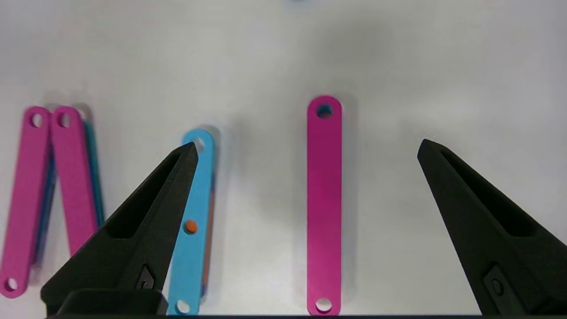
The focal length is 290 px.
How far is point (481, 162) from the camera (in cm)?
16.4
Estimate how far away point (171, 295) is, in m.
0.176
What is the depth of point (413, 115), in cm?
16.9
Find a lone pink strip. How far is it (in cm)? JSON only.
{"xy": [324, 204], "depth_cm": 16.4}
